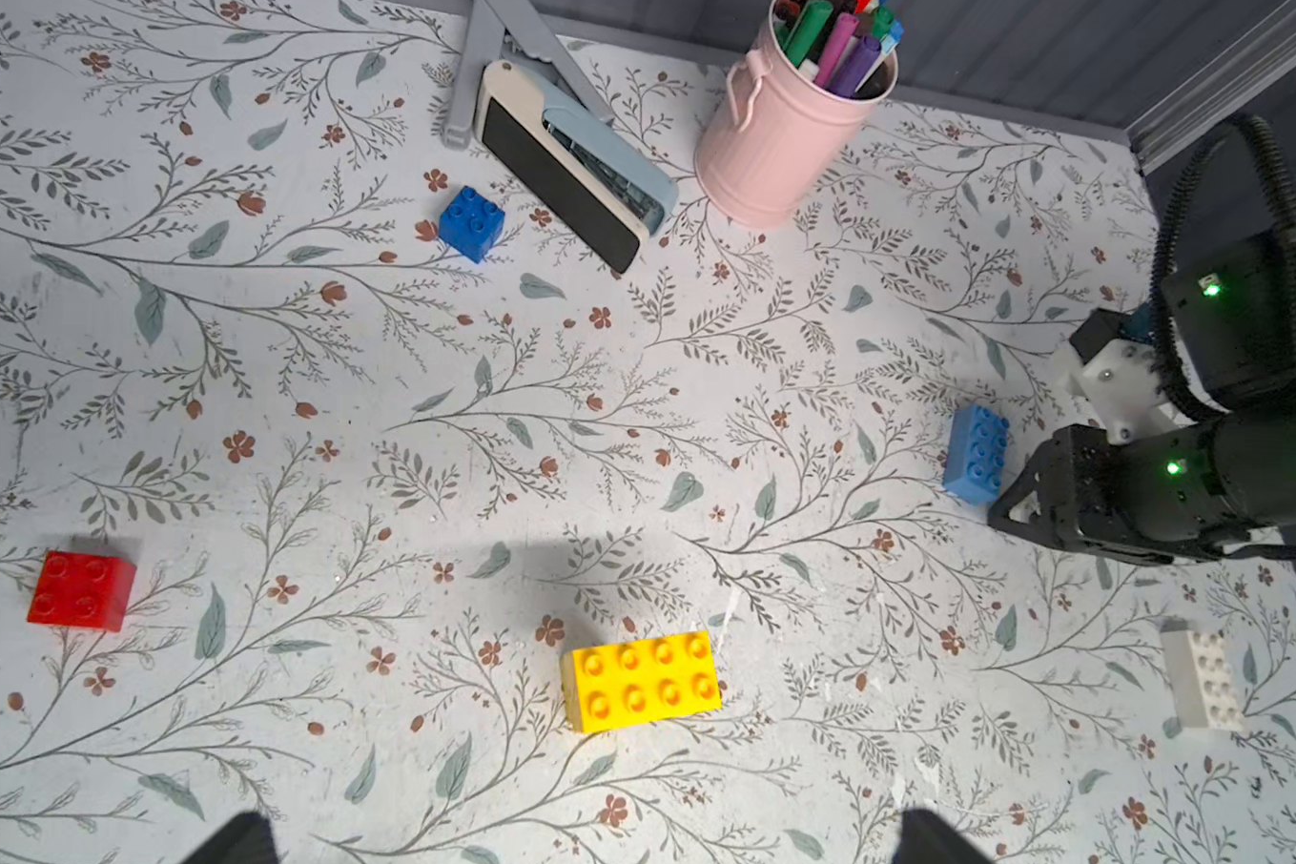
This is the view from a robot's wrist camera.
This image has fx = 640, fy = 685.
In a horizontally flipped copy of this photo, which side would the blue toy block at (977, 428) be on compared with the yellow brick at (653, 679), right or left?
left
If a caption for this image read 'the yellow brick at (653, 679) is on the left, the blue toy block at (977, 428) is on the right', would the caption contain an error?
no
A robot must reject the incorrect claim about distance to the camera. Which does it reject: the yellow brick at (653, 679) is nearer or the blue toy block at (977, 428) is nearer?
the blue toy block is nearer
